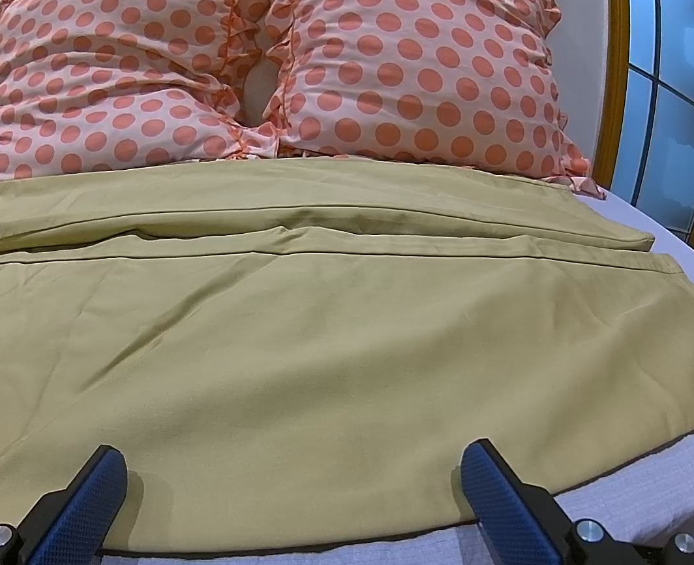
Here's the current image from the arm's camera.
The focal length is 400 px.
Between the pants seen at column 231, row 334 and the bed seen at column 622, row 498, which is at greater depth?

the pants

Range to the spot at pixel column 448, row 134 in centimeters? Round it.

approx. 45 cm

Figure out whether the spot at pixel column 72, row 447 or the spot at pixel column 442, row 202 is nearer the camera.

the spot at pixel column 72, row 447

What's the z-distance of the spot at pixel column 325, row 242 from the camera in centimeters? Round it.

approx. 25 cm

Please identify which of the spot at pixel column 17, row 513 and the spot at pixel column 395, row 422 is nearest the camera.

the spot at pixel column 17, row 513

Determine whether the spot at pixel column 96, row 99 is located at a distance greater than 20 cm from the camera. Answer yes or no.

yes

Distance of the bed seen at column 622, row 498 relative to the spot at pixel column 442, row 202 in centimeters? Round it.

approx. 26 cm

